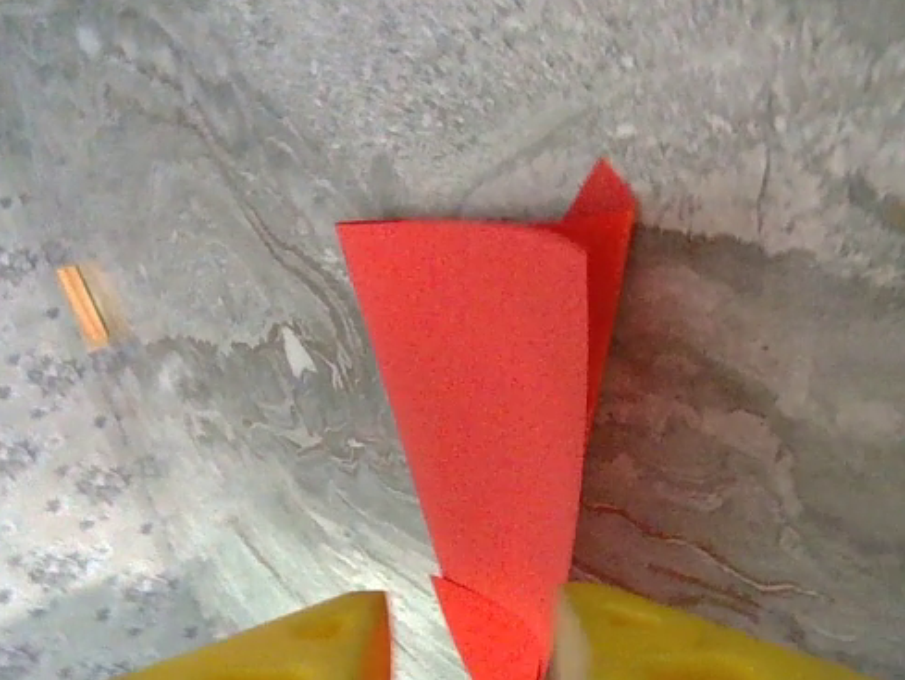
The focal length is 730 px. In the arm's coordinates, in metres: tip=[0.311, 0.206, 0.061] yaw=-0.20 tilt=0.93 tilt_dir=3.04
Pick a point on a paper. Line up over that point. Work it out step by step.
Paper: pixel (487, 317)
Spot straight below the gripper: (697, 479)
Offset right in the image ≈ -0.045 m
Offset up in the image ≈ 0.014 m
Image right, in the arm's axes = (cos(yaw), sin(yaw)) = (cos(-0.20), sin(-0.20)) = (0.980, -0.199)
Image up, in the arm's axes = (-sin(yaw), cos(yaw)) = (0.199, 0.980)
Move = offset right · image right + offset up · image up = -0.045 · (0.980, -0.199) + 0.014 · (0.199, 0.980) = (-0.041, 0.023) m
Target = tip + move = (0.311, 0.206) + (-0.041, 0.023) = (0.270, 0.229) m
Length of the move = √((-0.041)² + 0.023²) = 0.047 m
Lined up to begin with (within 0.02 m)? 0.047 ≥ 0.02, so no
